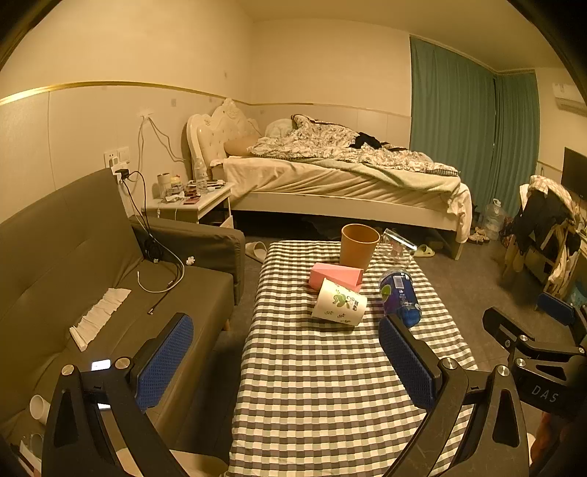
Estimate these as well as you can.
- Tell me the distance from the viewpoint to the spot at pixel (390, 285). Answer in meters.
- 0.376 m
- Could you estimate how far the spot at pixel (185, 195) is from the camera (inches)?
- 44.3 in
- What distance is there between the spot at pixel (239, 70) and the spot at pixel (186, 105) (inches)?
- 46.4 in
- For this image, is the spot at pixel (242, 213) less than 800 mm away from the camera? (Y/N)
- N
